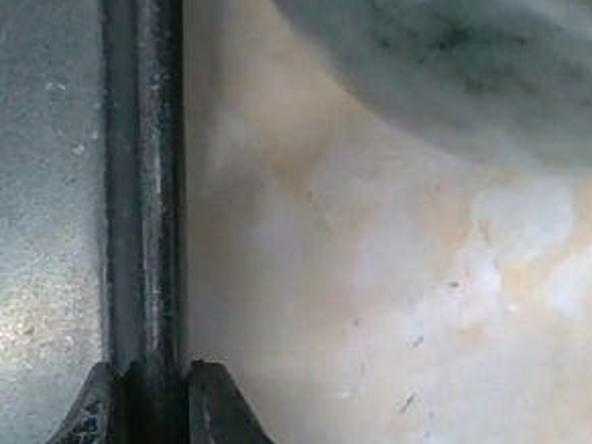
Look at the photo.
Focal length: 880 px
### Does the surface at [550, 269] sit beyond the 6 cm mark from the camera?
Yes

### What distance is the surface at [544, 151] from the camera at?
9.3 cm

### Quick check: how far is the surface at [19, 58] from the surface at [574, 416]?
11.2 cm

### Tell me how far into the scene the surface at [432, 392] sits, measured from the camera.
15.3 cm

